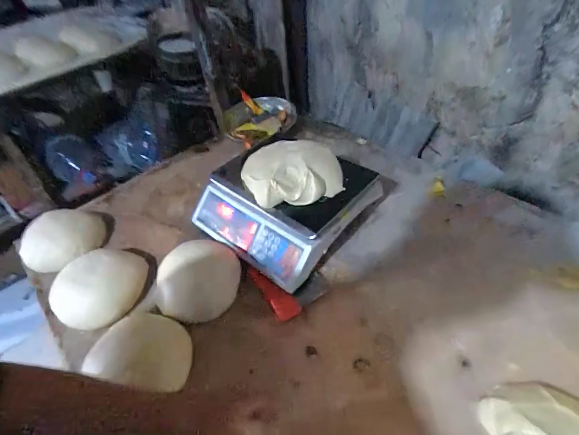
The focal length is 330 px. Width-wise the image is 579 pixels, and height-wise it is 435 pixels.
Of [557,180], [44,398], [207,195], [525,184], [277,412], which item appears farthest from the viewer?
[525,184]

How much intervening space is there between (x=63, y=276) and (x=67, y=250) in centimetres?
10.2

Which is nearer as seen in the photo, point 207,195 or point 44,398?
point 44,398

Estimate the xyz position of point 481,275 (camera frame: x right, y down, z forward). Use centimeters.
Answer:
(37.5, 11.3, 64.0)

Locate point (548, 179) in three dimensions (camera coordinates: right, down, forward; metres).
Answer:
(0.899, -0.131, 1.133)

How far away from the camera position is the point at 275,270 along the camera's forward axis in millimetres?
656

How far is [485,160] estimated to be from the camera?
1308mm

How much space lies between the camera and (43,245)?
0.792 m

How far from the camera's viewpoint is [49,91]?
1600mm

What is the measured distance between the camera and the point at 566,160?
3.451ft

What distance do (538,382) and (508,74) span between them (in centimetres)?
98.6

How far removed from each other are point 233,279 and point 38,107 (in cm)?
168.9

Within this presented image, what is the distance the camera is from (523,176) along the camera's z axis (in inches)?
47.67

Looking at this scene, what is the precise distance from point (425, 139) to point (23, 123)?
1960 millimetres

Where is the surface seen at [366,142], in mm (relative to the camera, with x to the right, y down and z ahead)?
(232, -227, 991)

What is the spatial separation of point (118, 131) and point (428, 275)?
165.7cm

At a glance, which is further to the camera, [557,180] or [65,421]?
[557,180]

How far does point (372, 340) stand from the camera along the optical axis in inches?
22.83

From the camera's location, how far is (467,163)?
1.352m

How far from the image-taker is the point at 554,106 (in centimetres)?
99.6

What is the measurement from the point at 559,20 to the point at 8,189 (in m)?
2.405

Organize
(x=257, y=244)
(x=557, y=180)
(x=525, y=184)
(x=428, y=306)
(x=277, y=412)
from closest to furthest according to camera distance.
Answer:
(x=277, y=412)
(x=428, y=306)
(x=257, y=244)
(x=557, y=180)
(x=525, y=184)
